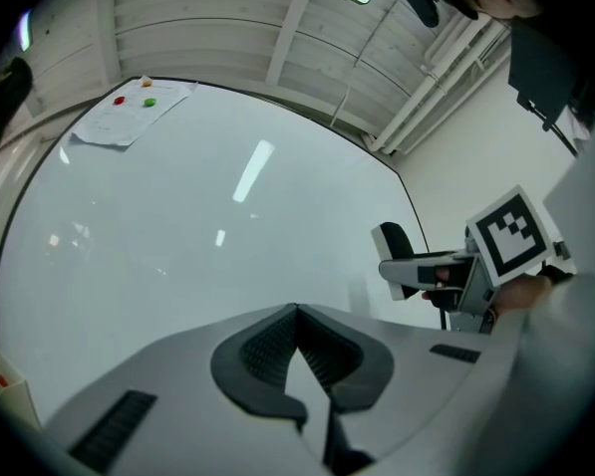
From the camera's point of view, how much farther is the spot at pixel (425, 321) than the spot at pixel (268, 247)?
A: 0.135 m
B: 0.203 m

A

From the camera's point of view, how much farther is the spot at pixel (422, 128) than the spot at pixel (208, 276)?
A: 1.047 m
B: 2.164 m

A

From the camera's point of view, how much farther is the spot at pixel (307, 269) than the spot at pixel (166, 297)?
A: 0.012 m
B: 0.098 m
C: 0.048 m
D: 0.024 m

B

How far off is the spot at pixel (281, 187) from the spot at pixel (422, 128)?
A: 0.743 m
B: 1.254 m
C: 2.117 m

C

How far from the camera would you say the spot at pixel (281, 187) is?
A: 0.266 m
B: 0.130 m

A

